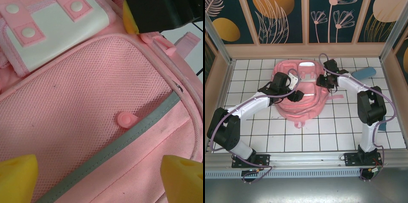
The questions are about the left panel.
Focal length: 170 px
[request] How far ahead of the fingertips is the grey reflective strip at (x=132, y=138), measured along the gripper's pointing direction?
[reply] Still 0.038 meters.
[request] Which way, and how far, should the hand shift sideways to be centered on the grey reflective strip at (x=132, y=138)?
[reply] Probably 0.026 meters right.
